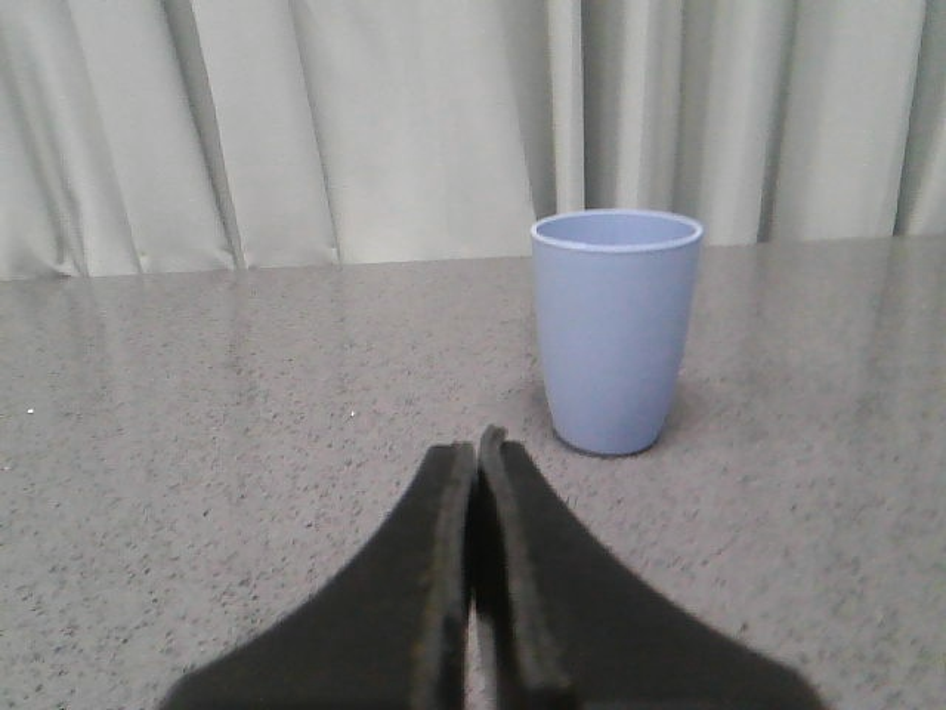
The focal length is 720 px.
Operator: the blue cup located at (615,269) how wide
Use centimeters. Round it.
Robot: Looks like 7 cm.
